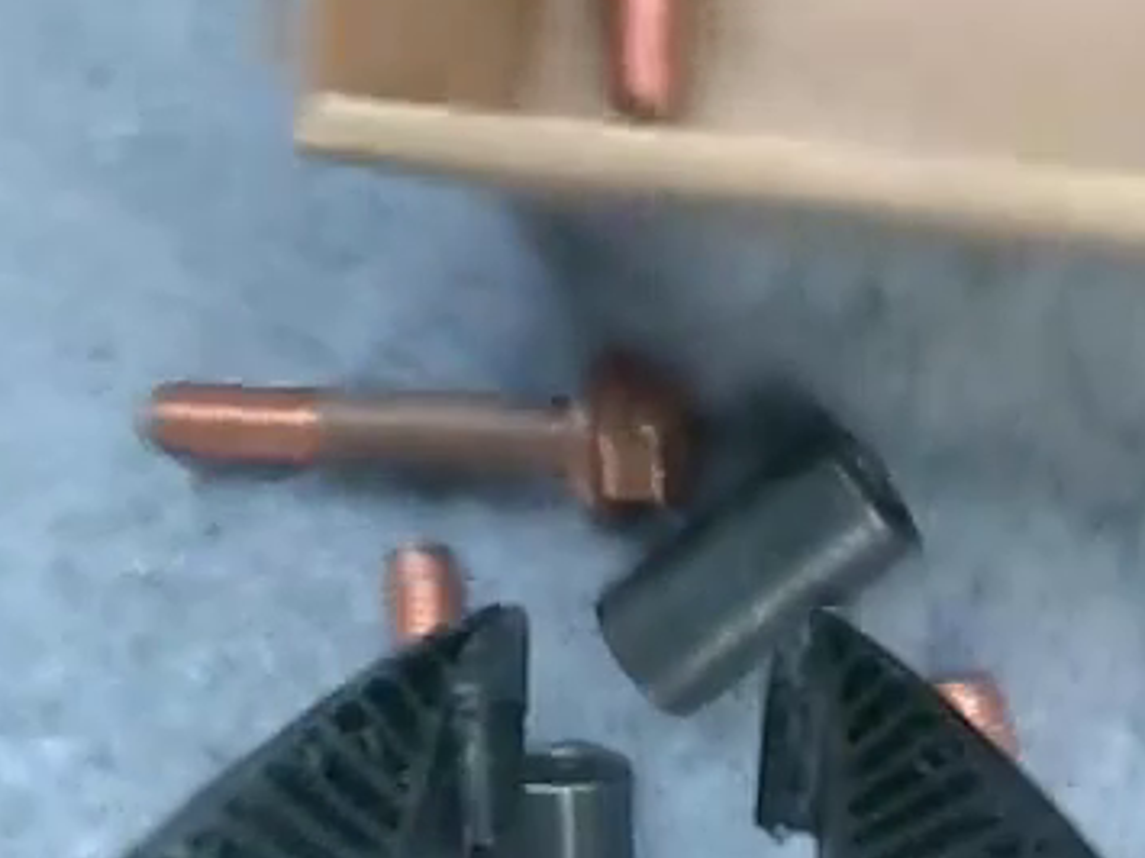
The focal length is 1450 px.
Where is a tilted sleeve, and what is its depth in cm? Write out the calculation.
Location: (762, 559)
Edge pixels: (623, 664), (888, 473)
Span in pixels = √((888 − 623)² + (664 − 473)²) = 327 px
Physical span ≈ 3.7 cm
Distance = focal length × physical span ÷ span in pixels = 1450 × 3.7 ÷ 327 = 16.4 cm
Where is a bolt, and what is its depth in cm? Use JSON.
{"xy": [411, 433], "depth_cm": 17.9}
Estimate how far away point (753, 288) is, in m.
0.174
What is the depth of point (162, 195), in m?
0.199
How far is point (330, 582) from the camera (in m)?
0.193
